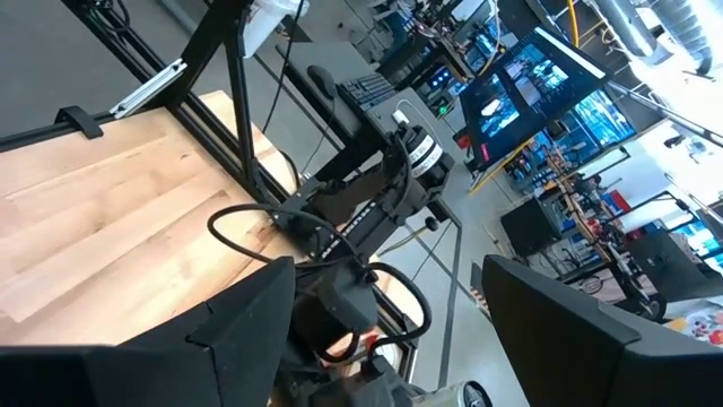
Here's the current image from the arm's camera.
1. Find the distance between the spot at (97, 139) and the camera. Answer in cm. Reply in plain English.
The depth is 57.9 centimeters.
2. dist the spot at (660, 139) to the spot at (611, 71) in cm? Reply in plain English.
Around 536.4 centimeters, point to point.
3. Taking the spot at (97, 259) as the closer one, how much farther is the spot at (611, 71) in cm? Reply in plain English.
Around 35.6 centimeters, I think.
4. From the camera's point of view, how much farther is the spot at (660, 139) than the spot at (517, 327) in cm? Reply in plain English.
Depth difference is 479.2 centimeters.
5. For the log: distance between the spot at (517, 327) and the spot at (568, 224) in cm? Reply in plain English.
The distance is about 561.3 centimeters.
6. Which is closer to the camera if you compare the spot at (568, 224) and the spot at (196, 66)? Reply in plain English.
The spot at (196, 66) is in front.
